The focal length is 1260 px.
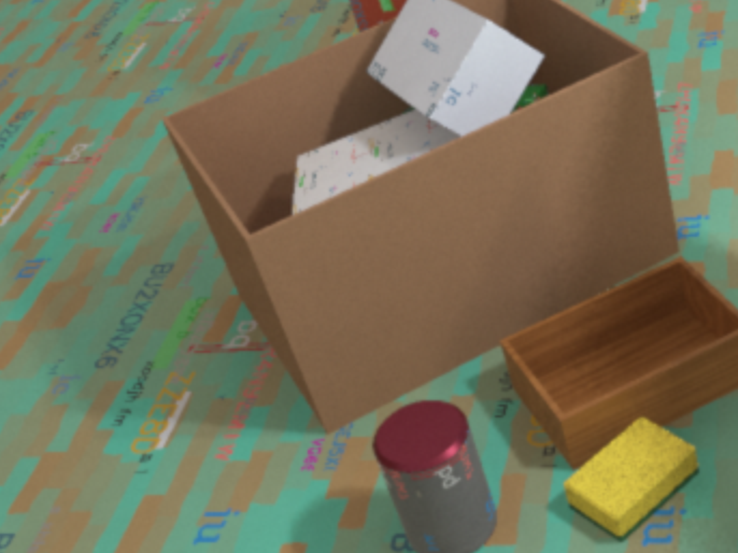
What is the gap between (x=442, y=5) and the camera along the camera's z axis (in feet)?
3.727

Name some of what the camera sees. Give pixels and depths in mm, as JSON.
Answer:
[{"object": "can", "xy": [435, 478], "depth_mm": 918}, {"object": "box", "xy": [452, 63], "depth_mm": 1080}, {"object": "sponge", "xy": [631, 478], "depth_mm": 949}]

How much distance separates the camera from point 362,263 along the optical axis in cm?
105.7

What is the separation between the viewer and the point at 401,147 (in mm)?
1154

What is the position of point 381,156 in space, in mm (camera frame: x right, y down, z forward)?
(13, -110, 1156)

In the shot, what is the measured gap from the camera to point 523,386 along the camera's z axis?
105.9cm

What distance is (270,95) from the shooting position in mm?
1238

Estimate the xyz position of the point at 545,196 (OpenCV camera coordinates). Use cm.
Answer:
(15.6, -7.0, 109.8)

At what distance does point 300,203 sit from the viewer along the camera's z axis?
1.145m

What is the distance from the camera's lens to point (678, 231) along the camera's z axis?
4.000 feet

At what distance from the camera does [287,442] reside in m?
1.138
